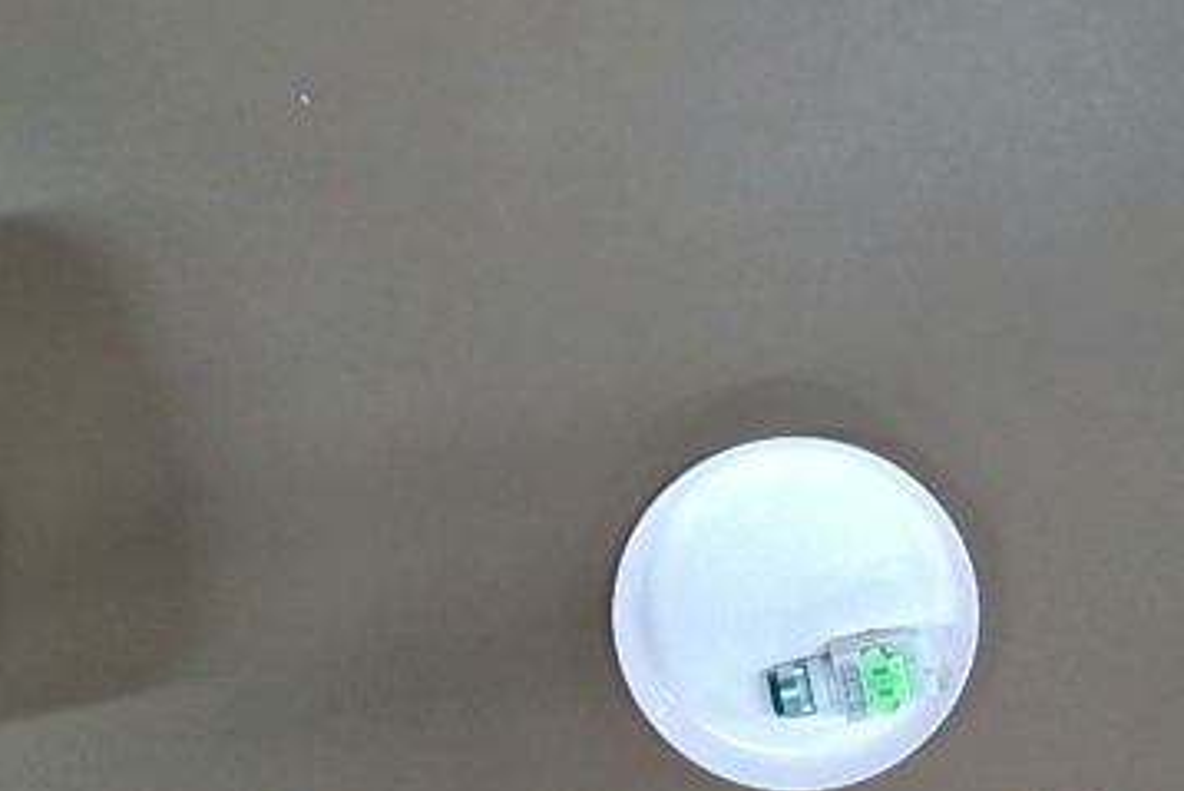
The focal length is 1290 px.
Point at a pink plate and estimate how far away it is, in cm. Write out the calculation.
Location: (722, 567)
Edge pixels: (613, 615), (980, 615)
Size in the image = 980 - 613 = 367 px
Physical size ≈ 18.6 cm
Depth = focal length * physical size / size in the image = 1290 * 18.6 / 367 = 65.4 cm
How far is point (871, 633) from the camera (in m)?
0.653
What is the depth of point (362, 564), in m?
0.662
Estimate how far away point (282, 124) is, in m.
0.637
